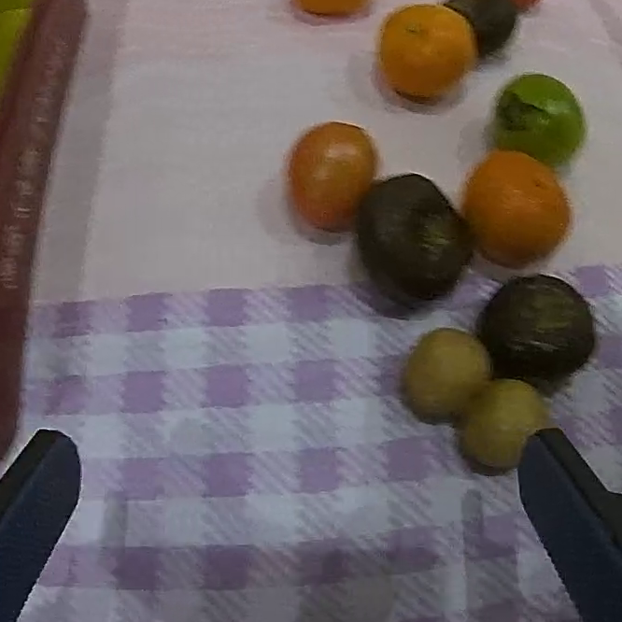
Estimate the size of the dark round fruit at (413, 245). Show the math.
Real size ≈ 3.9 cm
Edges: (370, 187), (448, 291)
Size in the image = √((448 − 370)² + (291 − 187)²) = 130 px
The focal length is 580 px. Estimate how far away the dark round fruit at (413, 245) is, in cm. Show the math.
Depth = focal length × real size / size in the image = 580 × 3.9 / 130 = 17.4 cm
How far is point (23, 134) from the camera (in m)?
0.175
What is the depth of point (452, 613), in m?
0.135
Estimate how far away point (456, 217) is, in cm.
17.5
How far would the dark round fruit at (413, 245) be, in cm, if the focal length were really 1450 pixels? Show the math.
Depth = focal length × real size / size in the image = 1450 × 3.9 / 130 = 43.5 cm
